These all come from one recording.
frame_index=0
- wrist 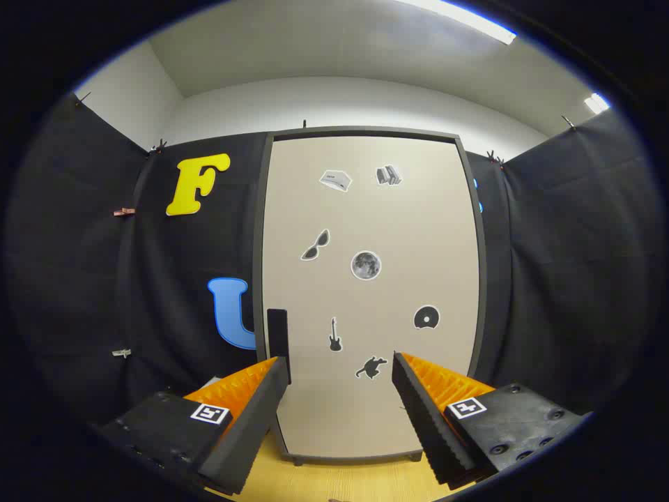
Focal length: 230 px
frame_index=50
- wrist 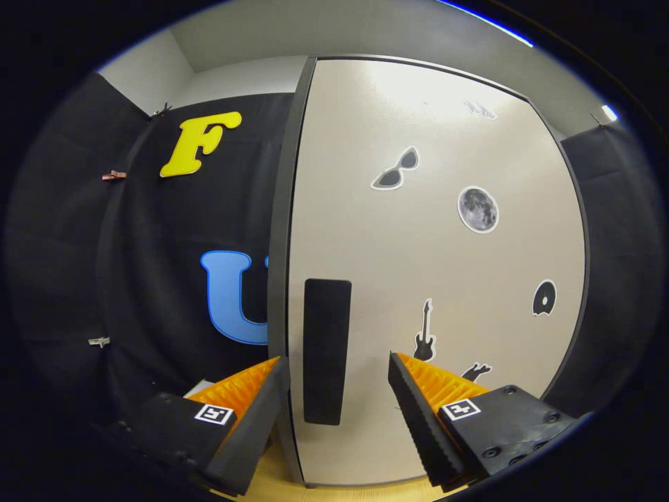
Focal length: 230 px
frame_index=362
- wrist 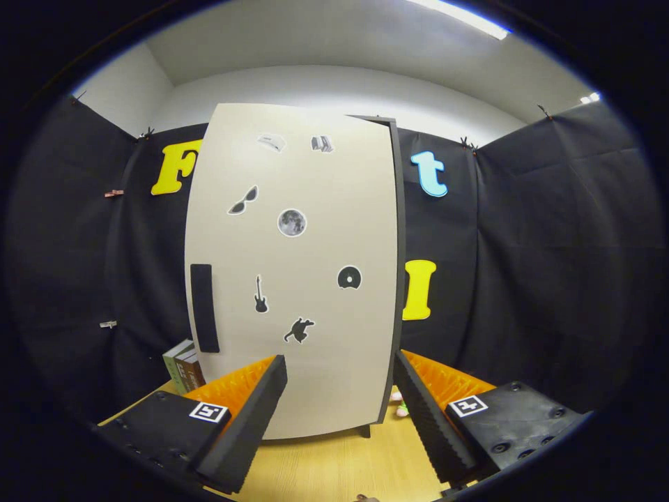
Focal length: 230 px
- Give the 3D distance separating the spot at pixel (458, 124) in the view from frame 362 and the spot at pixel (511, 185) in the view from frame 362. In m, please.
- 0.542 m.
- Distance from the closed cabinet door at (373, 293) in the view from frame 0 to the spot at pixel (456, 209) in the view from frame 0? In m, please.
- 0.216 m.
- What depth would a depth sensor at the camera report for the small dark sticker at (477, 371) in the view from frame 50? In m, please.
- 0.158 m.
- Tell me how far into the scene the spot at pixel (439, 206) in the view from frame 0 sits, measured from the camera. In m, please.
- 0.349 m.
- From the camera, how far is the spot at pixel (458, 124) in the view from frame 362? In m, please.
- 1.006 m.
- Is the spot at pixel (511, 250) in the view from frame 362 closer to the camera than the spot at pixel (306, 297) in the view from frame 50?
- No.
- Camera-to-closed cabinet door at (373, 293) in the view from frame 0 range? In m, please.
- 0.334 m.
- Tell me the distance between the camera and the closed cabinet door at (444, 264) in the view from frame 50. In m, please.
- 0.170 m.
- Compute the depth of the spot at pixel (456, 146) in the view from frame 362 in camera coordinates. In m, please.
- 1.009 m.
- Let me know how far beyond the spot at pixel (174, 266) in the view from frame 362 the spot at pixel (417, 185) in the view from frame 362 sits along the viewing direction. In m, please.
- 0.233 m.
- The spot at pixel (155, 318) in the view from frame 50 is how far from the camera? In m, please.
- 0.577 m.
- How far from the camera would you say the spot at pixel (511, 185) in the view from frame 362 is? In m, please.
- 0.818 m.
